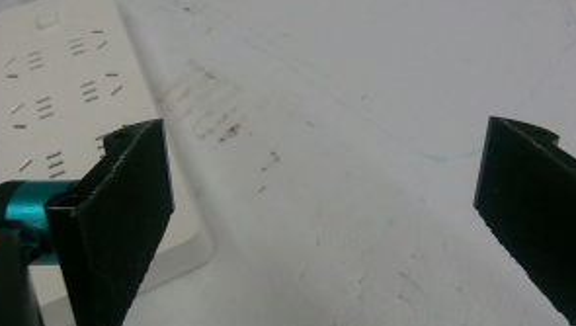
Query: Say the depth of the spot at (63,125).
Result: 8.9 inches
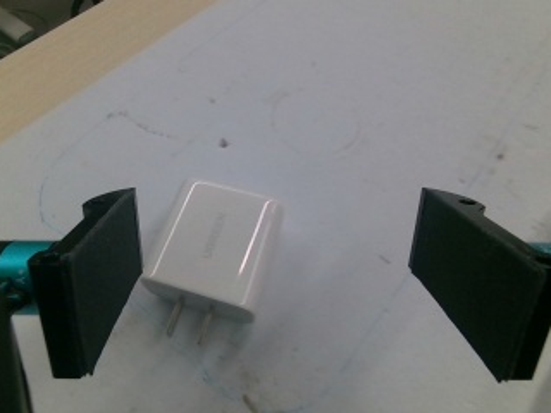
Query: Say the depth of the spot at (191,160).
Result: 7.8 inches
